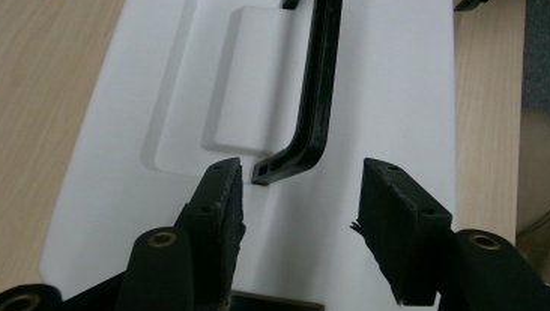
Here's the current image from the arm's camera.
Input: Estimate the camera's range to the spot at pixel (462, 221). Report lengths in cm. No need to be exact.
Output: 28
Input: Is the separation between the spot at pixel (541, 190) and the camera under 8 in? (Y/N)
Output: N.
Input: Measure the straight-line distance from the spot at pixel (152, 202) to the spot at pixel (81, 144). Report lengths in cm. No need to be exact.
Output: 5
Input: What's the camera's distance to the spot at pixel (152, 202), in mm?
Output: 141
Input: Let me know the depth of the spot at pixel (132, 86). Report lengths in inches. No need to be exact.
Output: 6
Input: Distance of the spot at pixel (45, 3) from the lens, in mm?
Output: 361
